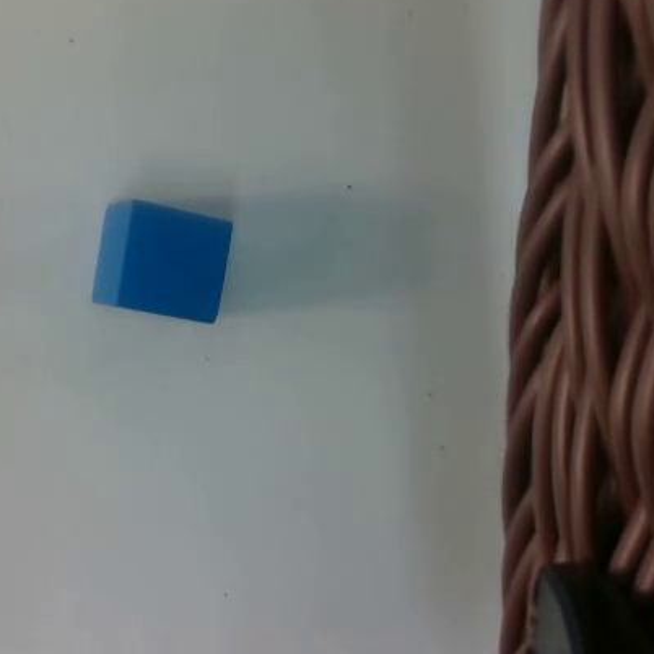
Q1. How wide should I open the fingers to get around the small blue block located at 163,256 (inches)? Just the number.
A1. 1.4

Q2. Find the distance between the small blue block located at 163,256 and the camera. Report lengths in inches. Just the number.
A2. 10.5

